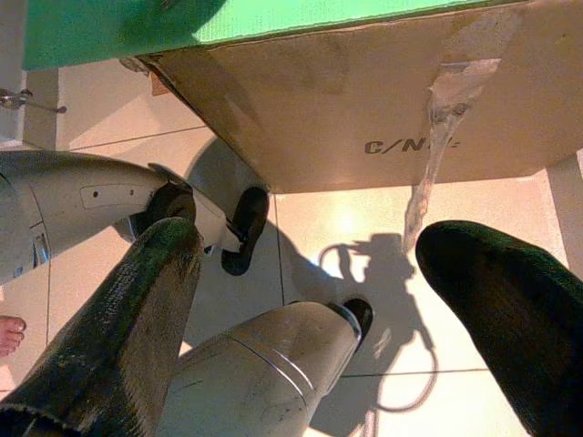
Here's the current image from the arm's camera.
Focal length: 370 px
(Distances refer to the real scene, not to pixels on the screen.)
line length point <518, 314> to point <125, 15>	33.5 centimetres.
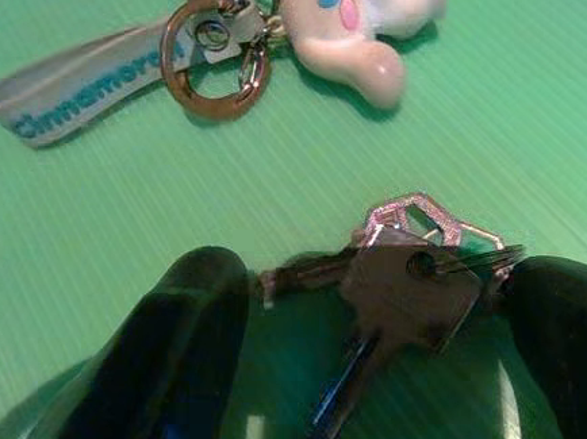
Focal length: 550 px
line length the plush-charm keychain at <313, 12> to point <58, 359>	10.3 centimetres.
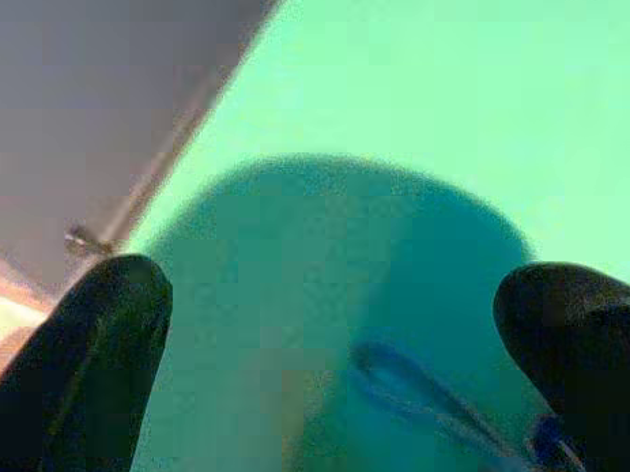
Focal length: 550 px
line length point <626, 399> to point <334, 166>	16.1 centimetres.
